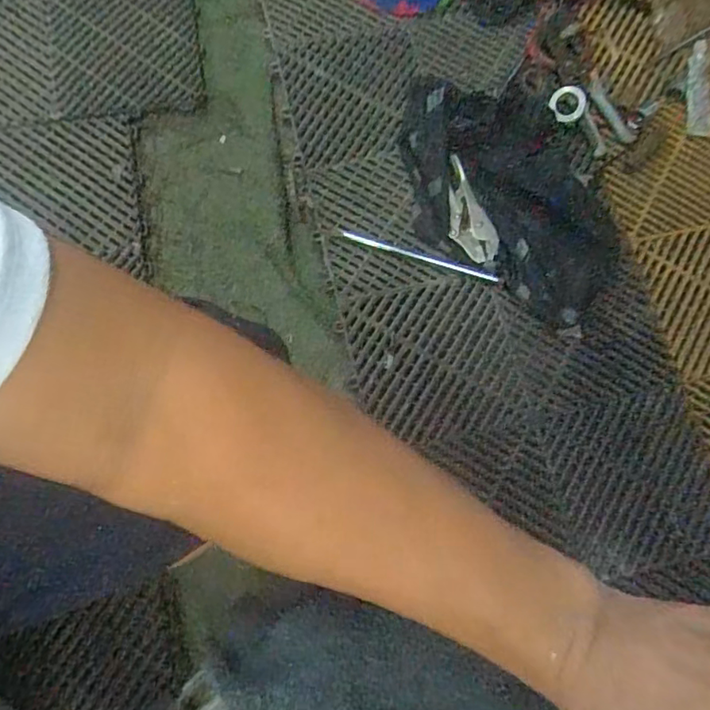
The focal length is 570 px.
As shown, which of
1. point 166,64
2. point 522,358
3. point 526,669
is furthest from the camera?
point 166,64

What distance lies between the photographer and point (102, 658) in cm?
61.5

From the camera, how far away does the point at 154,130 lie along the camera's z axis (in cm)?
78.4

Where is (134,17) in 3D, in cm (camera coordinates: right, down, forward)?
(-31.3, -48.1, 80.8)

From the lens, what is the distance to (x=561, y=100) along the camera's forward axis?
2.503 feet

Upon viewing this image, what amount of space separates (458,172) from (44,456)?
64.2cm

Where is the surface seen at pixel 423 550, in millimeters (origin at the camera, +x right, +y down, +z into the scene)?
(32, 91, 265)

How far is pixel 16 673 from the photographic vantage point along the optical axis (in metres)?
0.597

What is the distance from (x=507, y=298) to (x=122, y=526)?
53.0cm

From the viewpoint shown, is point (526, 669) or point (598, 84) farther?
point (598, 84)

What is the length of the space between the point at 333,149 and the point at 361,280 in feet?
0.637

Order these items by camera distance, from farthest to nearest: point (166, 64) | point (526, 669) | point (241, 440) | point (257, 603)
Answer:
point (166, 64) > point (257, 603) > point (526, 669) > point (241, 440)

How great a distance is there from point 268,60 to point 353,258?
324 millimetres

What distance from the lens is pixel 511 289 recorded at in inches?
28.22

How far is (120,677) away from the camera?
0.612 m

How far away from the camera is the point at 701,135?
2.616ft

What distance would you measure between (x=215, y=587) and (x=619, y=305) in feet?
1.960

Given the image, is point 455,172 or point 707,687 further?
point 455,172

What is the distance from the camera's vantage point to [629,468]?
0.688 m

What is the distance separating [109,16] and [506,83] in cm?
56.5

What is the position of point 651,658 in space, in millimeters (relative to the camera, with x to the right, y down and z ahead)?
(131, 134, 251)

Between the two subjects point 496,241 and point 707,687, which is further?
point 496,241

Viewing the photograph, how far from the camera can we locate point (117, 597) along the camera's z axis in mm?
628
